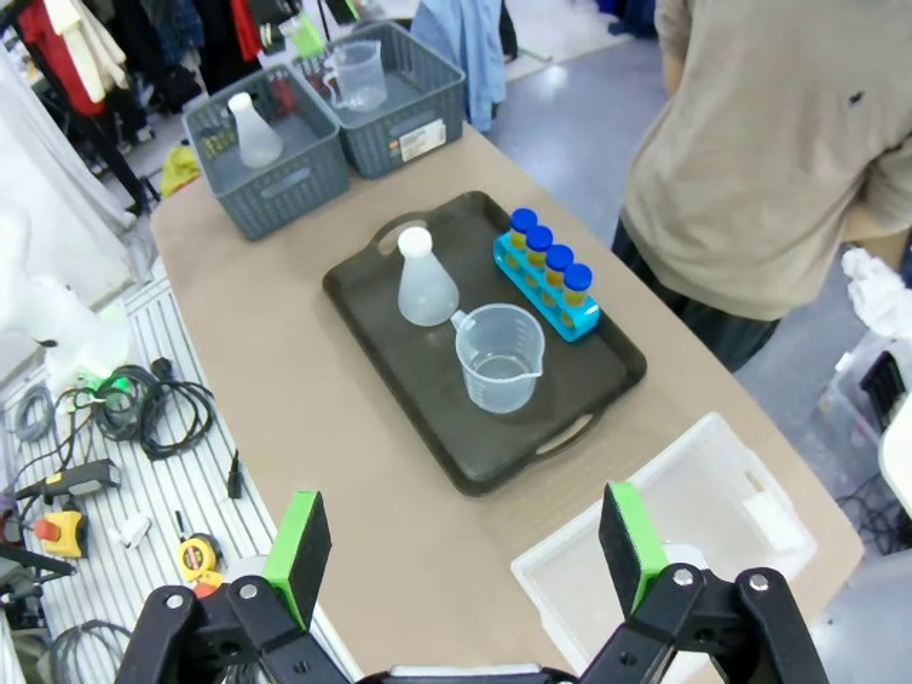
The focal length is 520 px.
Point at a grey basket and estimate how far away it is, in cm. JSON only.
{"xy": [264, 198], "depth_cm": 74.3}
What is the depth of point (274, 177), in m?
0.72
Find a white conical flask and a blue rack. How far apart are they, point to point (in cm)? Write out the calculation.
White conical flask: at (429, 292), depth ~ 65.0 cm
Blue rack: at (572, 321), depth ~ 62.7 cm
Offset across the image ~ 18.0 cm
Depth offset = 65.0 - 62.7 = 2.3 cm
Distance = sqrt(offset across the image**2 + depth offset**2) = sqrt(18.0**2 + 2.3**2) = 18.1 cm
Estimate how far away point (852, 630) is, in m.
1.14
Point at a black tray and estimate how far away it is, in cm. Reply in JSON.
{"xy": [482, 448], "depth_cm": 61.9}
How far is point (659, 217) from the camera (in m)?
0.71
